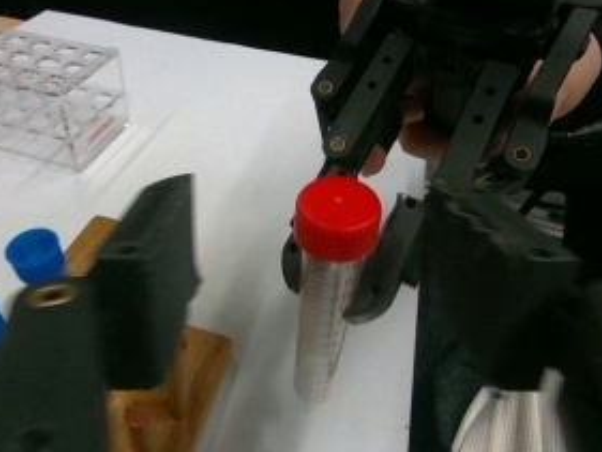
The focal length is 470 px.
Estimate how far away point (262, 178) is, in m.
0.379
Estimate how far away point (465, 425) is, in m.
0.275
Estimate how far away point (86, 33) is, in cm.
57.2
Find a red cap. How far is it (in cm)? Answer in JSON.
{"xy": [339, 204], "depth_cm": 11.2}
